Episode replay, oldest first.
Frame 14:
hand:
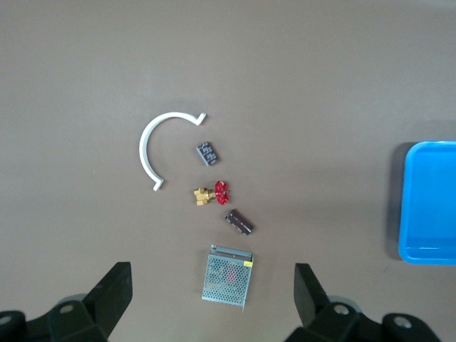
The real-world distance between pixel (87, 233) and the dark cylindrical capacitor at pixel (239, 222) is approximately 36.7 cm.
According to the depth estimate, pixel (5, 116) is 62.9 cm from the camera.
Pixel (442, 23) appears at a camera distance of 55.0 cm.
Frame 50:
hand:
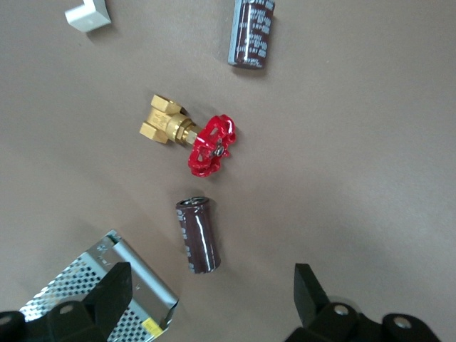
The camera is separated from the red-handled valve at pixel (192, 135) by 21.5 cm.
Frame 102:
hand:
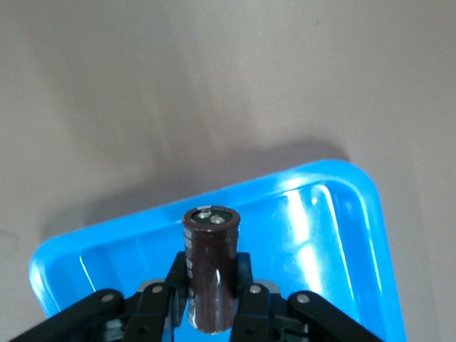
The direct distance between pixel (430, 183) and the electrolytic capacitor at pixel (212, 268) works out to 18.7 cm.
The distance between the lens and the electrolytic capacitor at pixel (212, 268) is 13.6 cm.
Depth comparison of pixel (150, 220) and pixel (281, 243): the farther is pixel (281, 243).
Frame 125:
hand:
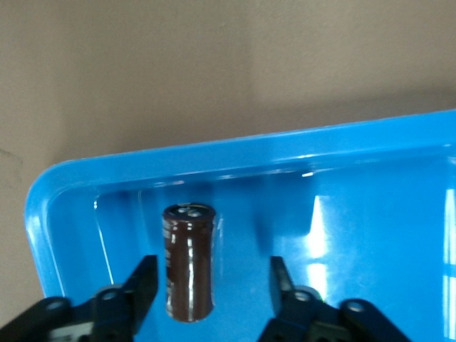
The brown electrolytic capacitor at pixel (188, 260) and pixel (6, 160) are 14.0 cm apart.
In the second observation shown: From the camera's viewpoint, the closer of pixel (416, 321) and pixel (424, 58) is pixel (416, 321).
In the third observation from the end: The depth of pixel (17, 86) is 24.9 cm.
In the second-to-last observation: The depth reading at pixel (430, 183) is 21.4 cm.
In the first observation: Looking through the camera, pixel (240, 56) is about 58.1 cm away.
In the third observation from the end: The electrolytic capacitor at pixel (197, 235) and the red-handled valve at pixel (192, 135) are 8.3 cm apart.
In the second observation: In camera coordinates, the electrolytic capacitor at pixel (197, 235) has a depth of 23.1 cm.
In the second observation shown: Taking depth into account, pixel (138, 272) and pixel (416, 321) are 23.1 cm apart.
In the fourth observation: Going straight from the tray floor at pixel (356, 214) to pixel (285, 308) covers 7.8 cm.
